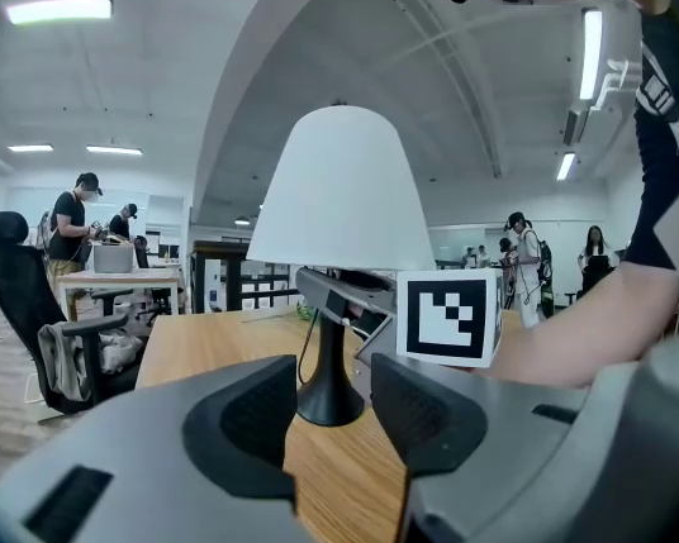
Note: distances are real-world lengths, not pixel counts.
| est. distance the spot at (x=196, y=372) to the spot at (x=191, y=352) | 9.0 centimetres |
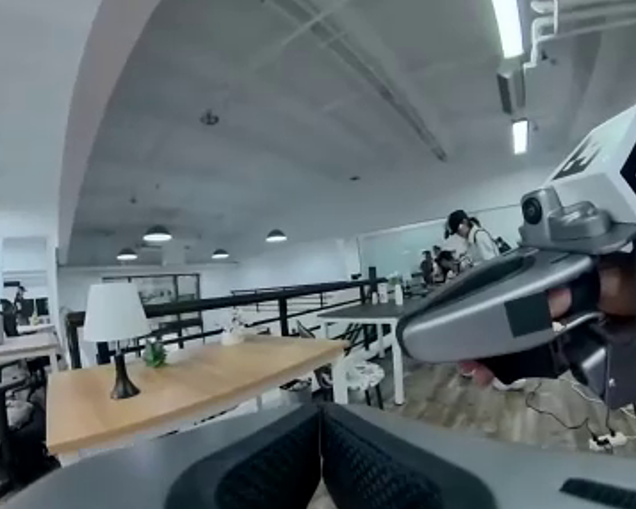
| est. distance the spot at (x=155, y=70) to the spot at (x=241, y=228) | 449.0 centimetres |
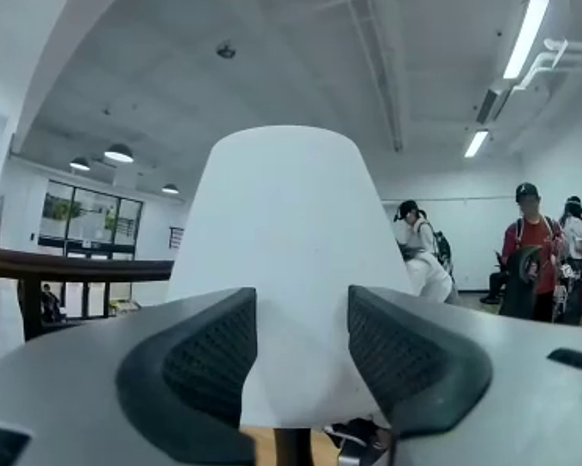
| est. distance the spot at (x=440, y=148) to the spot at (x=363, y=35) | 448.5 centimetres |
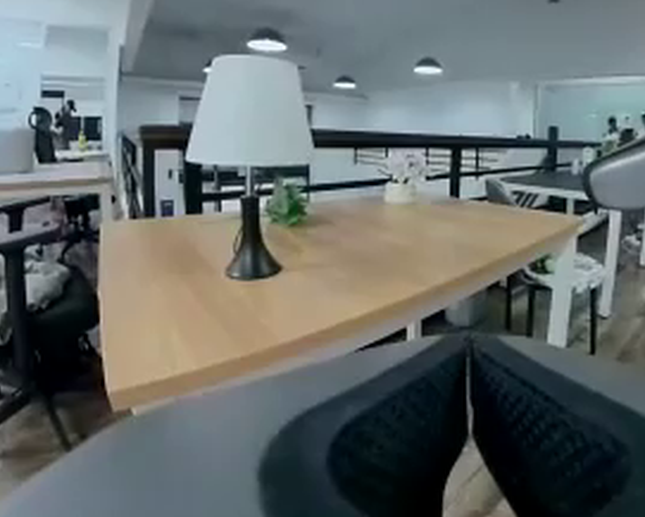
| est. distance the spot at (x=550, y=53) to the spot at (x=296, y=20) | 499.7 centimetres |
